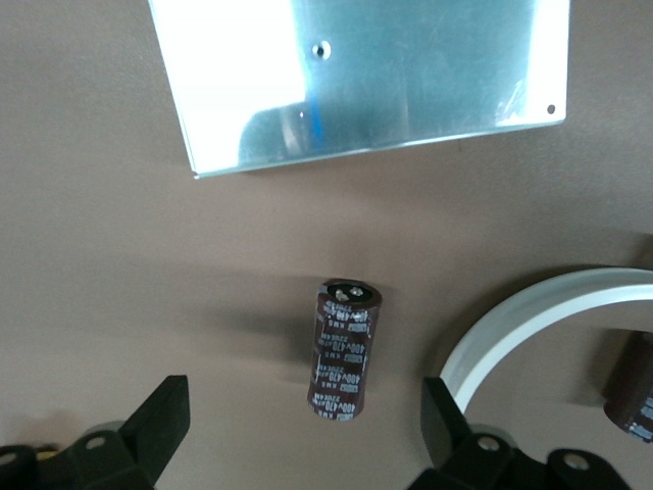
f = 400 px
Query: What's nearer the camera in this picture, point [208, 471] or point [68, 238]?
Result: Of point [208, 471] and point [68, 238], the shallower in depth is point [68, 238].
Query: Estimate the distance from the camera to point [605, 89].
Result: Relative to the camera, point [605, 89] sits at a depth of 165 millimeters.
Query: How far back from the lens is point [599, 336]?
Result: The image puts point [599, 336] at a depth of 203 millimeters.
